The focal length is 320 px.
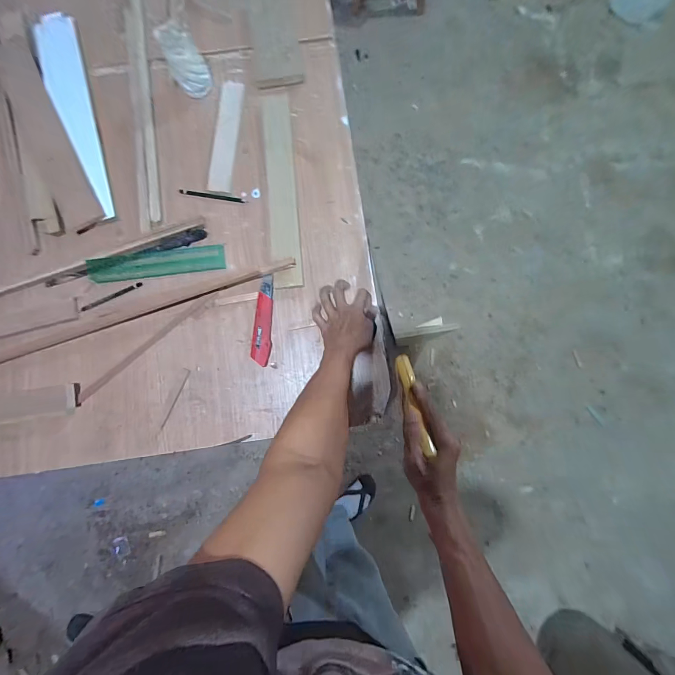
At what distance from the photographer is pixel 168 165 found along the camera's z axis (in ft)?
2.080

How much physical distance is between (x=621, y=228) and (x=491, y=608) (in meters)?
1.621

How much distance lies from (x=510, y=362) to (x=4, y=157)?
5.199 ft

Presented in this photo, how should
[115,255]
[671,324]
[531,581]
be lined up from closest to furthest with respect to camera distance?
[115,255] < [531,581] < [671,324]

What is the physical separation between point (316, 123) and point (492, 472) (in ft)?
4.272

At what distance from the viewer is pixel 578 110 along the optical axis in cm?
137.7

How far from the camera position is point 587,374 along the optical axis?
1320 millimetres

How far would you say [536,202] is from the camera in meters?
1.371

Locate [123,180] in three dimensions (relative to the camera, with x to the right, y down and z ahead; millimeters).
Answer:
(-411, -300, 623)

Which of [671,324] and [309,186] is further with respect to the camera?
[671,324]

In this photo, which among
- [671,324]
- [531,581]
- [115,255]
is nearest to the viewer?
[115,255]

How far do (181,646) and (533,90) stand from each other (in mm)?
1974

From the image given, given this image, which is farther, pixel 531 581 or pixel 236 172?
pixel 531 581

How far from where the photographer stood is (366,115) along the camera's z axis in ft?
4.872

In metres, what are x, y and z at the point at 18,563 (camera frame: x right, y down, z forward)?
(-1.157, 0.819, 1.179)

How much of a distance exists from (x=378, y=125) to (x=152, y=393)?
1482 mm

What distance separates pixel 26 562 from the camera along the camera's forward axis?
1187 millimetres

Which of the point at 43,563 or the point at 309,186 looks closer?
the point at 309,186

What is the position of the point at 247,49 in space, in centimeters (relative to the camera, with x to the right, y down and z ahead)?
(-18.3, -58.3, 65.9)

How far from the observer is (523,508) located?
4.087 ft

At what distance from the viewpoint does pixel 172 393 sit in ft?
1.926

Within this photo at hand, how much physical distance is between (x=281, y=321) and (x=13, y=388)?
514 mm

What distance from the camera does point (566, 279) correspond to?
1352 mm
